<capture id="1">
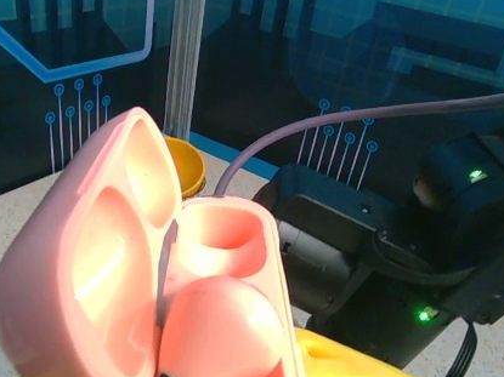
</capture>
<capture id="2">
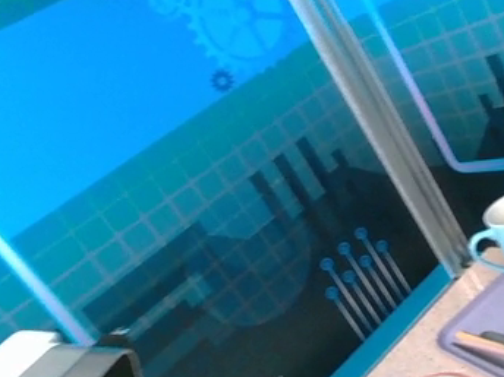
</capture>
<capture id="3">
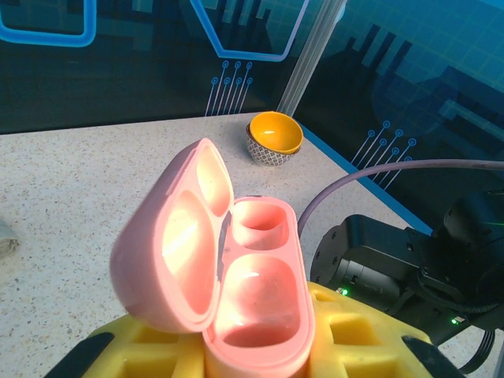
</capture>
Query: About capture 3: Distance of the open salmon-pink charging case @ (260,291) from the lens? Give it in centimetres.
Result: 7.1cm
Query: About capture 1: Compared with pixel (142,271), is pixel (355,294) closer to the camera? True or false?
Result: False
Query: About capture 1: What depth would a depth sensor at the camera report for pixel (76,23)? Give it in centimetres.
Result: 63.6cm
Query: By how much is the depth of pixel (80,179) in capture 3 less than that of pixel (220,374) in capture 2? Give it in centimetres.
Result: 30.2cm
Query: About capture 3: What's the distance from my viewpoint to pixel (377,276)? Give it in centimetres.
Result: 22.0cm
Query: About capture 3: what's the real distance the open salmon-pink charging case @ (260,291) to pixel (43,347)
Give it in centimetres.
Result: 32.5cm
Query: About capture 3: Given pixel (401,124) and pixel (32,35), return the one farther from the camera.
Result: Pixel (401,124)
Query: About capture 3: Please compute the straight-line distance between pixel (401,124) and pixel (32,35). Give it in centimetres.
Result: 71.5cm
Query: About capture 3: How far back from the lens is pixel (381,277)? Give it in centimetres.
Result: 22.0cm
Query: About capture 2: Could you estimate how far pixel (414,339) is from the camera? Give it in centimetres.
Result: 76.1cm
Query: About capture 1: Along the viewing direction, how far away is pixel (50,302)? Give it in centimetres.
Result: 5.1cm
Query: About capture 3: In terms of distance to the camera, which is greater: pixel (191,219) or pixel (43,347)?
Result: Pixel (43,347)
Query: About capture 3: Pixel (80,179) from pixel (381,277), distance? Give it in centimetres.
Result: 43.3cm
